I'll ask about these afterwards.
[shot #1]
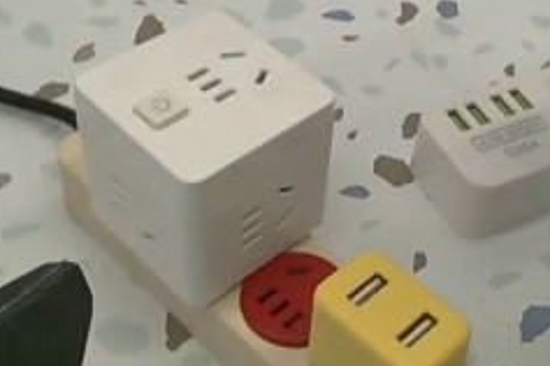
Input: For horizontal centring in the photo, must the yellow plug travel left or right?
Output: Left
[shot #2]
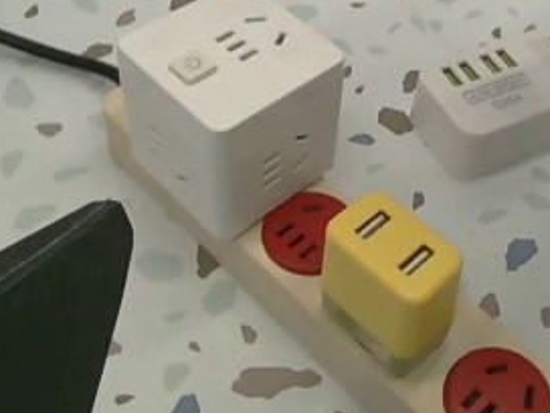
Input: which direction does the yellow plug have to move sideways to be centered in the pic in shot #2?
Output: Left
